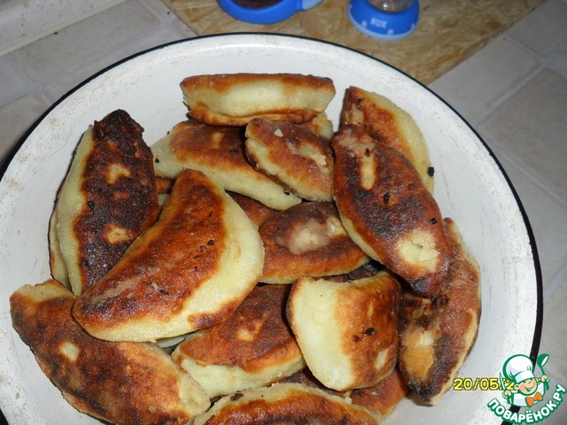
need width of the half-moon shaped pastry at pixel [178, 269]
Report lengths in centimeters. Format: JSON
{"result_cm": 6}
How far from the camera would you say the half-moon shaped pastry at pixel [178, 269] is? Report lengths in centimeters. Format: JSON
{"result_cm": 41}
